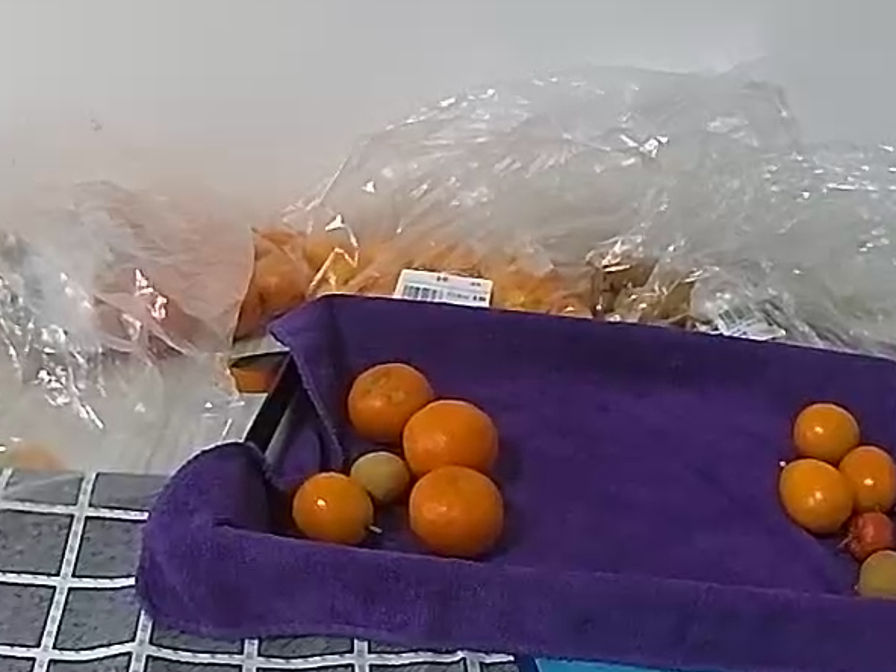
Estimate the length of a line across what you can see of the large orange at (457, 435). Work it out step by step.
True size ~ 4.2 cm
Edge pixels: (401, 440), (496, 433)
Size in pixels = sqrt((496 - 401)**2 + (440 - 433)**2) = 95 px
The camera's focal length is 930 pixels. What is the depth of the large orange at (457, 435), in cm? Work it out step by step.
Depth = focal length * true size / size in pixels = 930 * 4.2 / 95 = 41.1 cm
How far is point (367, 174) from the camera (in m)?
0.533
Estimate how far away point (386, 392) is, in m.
0.431
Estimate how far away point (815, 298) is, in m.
0.546
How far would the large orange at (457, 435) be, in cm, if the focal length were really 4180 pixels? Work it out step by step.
Depth = focal length * true size / size in pixels = 4180 * 4.2 / 95 = 184.8 cm
